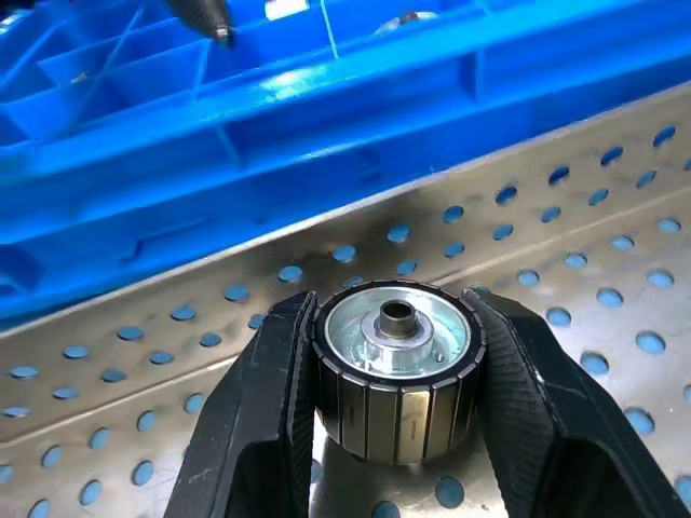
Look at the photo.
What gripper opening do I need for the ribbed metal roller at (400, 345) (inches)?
Side to side, the width of the ribbed metal roller at (400, 345) is about 1.1 in.

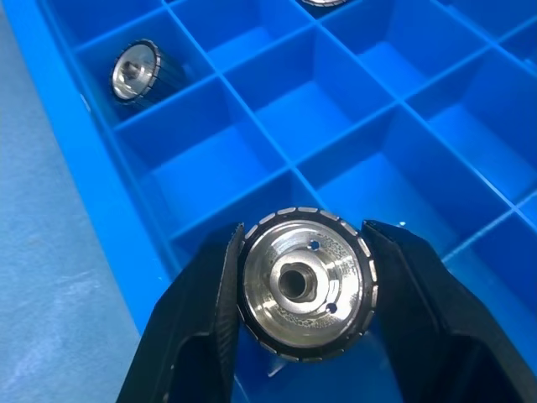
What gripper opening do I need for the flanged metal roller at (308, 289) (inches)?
Side to side, the width of the flanged metal roller at (308, 289) is about 1.4 in.

